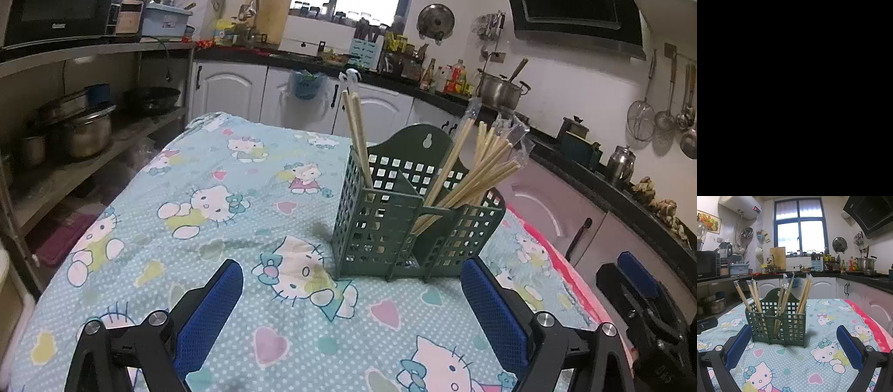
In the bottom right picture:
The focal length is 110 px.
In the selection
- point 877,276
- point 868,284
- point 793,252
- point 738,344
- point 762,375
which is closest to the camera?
point 738,344

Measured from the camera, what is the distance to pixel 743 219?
1487 mm

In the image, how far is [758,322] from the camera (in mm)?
286

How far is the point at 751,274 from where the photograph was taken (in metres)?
1.58

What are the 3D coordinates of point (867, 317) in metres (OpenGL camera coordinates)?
(0.341, -0.107, -0.400)

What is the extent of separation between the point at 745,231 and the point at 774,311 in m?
1.89

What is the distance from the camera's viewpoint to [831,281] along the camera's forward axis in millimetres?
1417

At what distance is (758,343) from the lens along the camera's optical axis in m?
0.29

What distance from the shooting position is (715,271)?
80.2cm

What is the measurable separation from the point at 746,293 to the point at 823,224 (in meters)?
2.01

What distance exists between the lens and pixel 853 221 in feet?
4.84

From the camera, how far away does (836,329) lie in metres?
0.35

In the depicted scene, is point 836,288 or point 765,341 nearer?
point 765,341

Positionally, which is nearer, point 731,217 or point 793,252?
point 731,217

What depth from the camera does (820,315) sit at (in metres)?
0.48

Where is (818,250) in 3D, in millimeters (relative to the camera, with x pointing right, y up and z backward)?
(462, 886, -1967)

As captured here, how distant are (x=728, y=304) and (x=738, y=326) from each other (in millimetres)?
1015

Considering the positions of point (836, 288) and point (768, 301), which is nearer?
point (768, 301)

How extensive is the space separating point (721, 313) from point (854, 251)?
2333mm

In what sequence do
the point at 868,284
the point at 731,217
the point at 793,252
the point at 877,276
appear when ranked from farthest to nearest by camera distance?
the point at 793,252, the point at 731,217, the point at 877,276, the point at 868,284

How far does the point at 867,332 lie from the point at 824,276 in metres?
1.21

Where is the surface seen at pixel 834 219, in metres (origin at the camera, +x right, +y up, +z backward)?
(0.832, 1.579, -1.681)

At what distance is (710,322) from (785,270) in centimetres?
195.8
